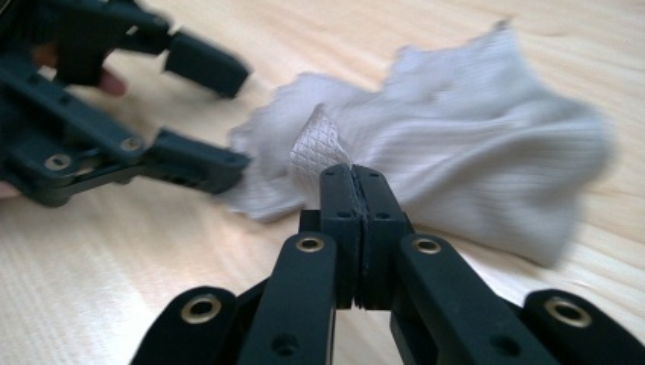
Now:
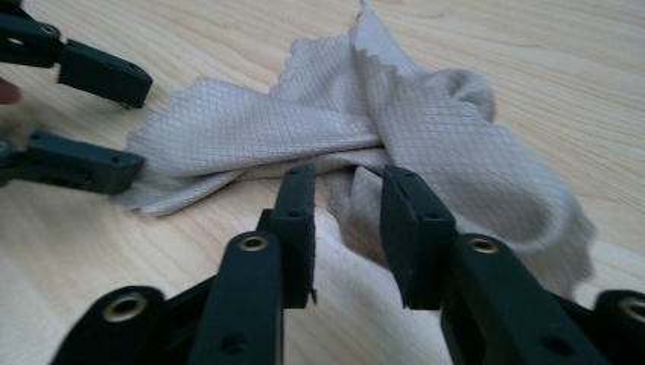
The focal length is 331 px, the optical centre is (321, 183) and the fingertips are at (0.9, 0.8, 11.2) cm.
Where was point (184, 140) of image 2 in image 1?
[286, 140]
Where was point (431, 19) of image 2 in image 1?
[549, 37]
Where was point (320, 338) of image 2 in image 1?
out of view
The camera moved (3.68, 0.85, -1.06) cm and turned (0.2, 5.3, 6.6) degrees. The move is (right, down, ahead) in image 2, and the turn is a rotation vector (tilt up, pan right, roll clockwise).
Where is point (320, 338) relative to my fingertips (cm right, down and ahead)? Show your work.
Same point in image 1: out of view, so can't triangulate
Depth by eye ≈ 12.1 cm
Right of the camera = (x - centre x) × depth / focal length = (320 - 321) × 12.1 / 331 = 0.0 cm
Down from the camera = (y - centre y) × depth / focal length = (338 - 183) × 12.1 / 331 = 5.7 cm
Offset = (right, down, depth) - fingertips = (0.0, 5.7, 12.1) - (0.9, 0.8, 11.2) = (-0.9, 4.9, 0.9) cm
Between the fingers? no
